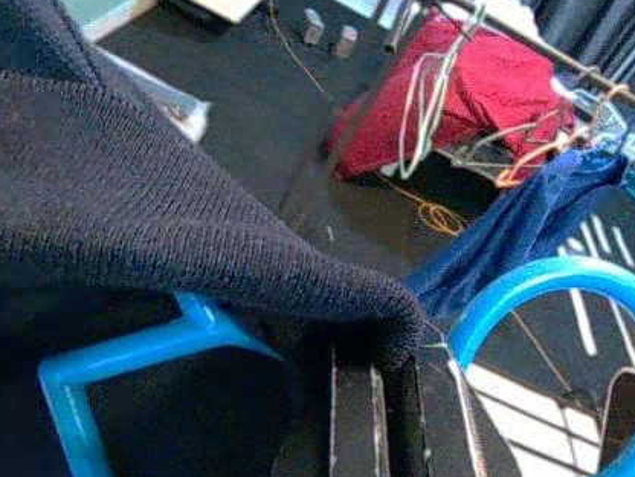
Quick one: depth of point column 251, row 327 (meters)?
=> 0.096 meters
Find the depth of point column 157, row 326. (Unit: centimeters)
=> 10.2 centimeters
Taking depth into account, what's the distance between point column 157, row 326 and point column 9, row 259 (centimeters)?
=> 3.8 centimeters
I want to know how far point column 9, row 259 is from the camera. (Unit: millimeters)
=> 68 millimeters
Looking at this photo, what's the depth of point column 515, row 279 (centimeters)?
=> 11.4 centimeters
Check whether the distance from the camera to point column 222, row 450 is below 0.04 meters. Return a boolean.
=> False
